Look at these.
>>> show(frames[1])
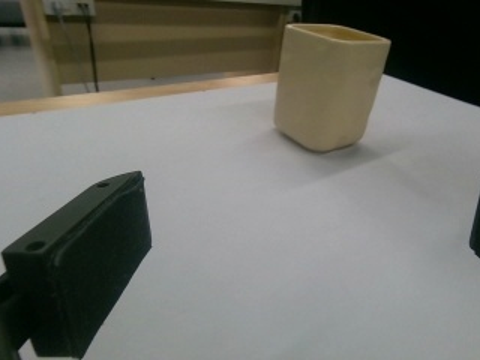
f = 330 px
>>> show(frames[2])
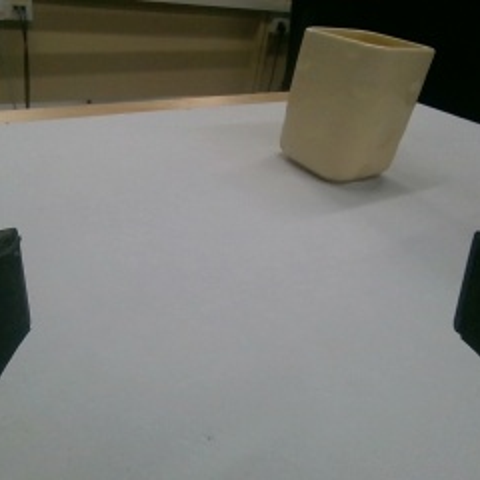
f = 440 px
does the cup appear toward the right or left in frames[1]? Right.
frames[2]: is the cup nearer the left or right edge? Right.
